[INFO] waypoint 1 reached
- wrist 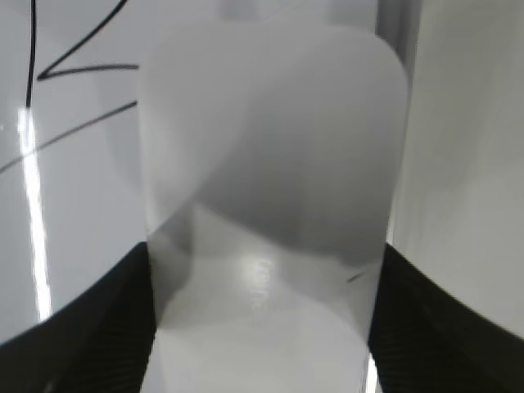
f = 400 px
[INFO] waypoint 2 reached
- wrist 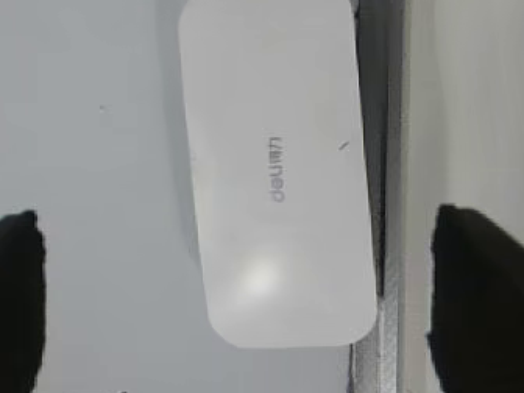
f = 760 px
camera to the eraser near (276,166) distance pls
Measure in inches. 10.1 inches
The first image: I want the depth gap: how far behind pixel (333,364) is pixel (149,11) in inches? 2.1 inches
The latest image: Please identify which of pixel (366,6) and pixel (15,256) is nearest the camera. Pixel (15,256)
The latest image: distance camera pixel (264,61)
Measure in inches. 9.9 inches
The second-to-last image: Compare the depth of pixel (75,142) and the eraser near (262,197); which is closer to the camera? The eraser near (262,197)
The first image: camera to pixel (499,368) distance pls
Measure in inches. 2.4 inches
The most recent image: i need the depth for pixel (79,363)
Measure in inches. 12.3 inches
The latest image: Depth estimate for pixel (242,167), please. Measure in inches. 10.2 inches
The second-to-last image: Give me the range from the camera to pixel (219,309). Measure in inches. 4.3 inches
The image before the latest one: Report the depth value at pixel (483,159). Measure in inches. 7.2 inches
